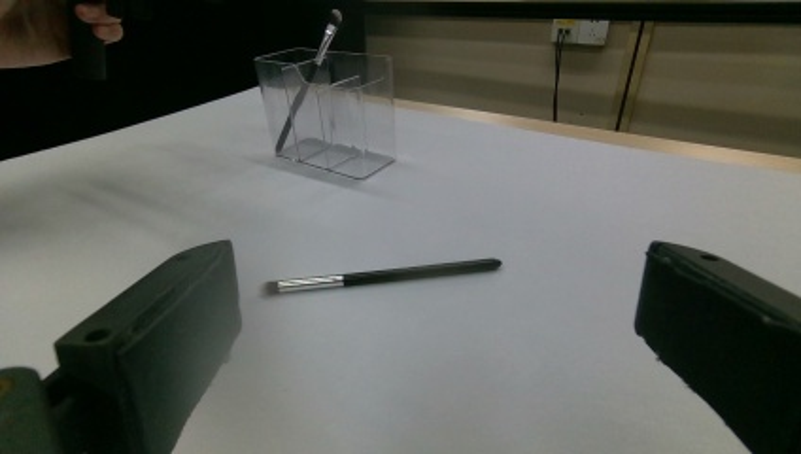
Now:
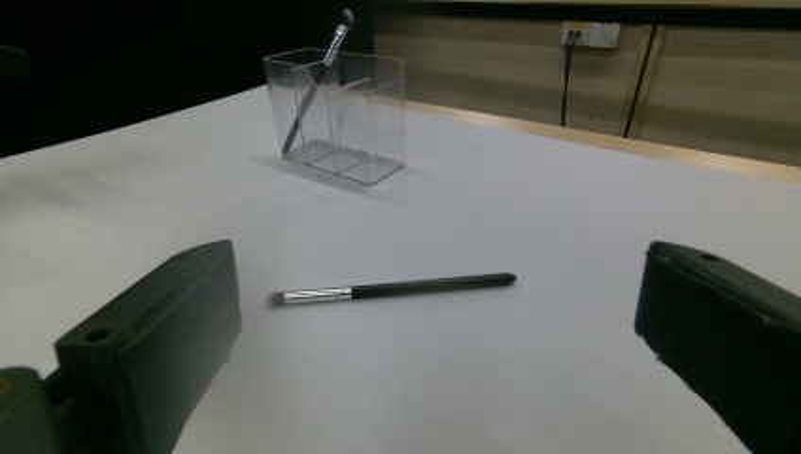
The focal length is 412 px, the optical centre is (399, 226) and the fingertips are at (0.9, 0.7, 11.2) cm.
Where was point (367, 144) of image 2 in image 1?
[357, 141]
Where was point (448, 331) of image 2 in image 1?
[437, 314]
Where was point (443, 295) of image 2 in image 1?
[432, 281]
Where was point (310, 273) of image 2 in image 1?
[304, 262]
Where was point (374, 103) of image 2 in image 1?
[365, 101]
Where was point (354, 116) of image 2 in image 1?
[344, 113]
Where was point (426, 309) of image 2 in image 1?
[415, 294]
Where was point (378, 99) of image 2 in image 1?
[369, 98]
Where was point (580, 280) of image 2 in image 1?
[566, 265]
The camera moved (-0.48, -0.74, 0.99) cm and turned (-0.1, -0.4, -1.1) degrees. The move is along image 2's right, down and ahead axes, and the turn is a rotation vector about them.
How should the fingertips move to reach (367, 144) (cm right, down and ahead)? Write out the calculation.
In image 1: (357, 141)
Lens distortion: small
Without the rotation = (357, 141) rotated by (0.1, 0.4, 1.1) degrees = (362, 140)
Parallax in x = 362 - 367 = -5 px, too small to triangulate
Estimated depth ≈ 35.4 cm
Right of the camera = (x - centre x) * depth / focal length = (367 - 399) * 35.4 / 412 = -2.7 cm
Down from the camera = (y - centre y) * depth / focal length = (144 - 226) * 35.4 / 412 = -7.0 cm
From the fingertips = (right, down, depth) - fingertips = (-2.7, -7.0, 35.4) - (0.9, 0.7, 11.2) = (-3.6, -7.7, 24.2) cm
Would the fingertips close on that exact spot? no
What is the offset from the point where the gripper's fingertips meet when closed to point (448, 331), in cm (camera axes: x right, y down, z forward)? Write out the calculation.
In image 1: (437, 314)
Lens distortion: small
Without the rotation = (437, 314) rotated by (0.1, 0.4, 1.1) degrees = (438, 314)
Parallax in y = 314 - 331 = -17 px
Pixels from centre = 314 - 226 = 88 px
Depth = (focal length * move down - pixels from centre * move ahead) / parallax = (412 * (-0.74) - 88 * 0.99) / (-17) = (-304.88 - 87.12) / (-17) = -392 / (-17) = 23.1 cm
Right of the camera = (x - centre x) * depth / focal length = (448 - 399) * 23.1 / 412 = 2.7 cm
Down from the camera = (y - centre y) * depth / focal length = (331 - 226) * 23.1 / 412 = 5.9 cm
From the fingertips = (right, down, depth) - fingertips = (2.7, 5.9, 23.1) - (0.9, 0.7, 11.2) = (1.8, 5.2, 11.9) cm
Would the fingertips close on that exact spot? no
